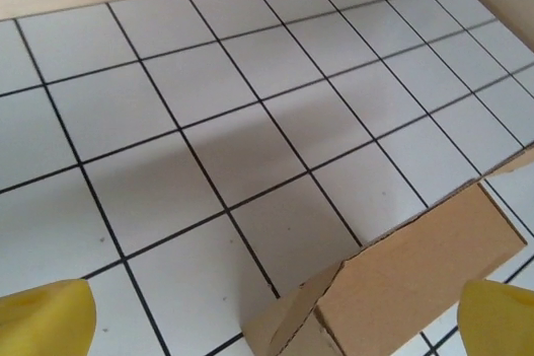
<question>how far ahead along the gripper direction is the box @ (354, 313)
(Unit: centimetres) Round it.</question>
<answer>8 centimetres</answer>
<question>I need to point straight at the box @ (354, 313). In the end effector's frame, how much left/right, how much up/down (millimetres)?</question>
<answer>41 millimetres right / 91 millimetres down</answer>
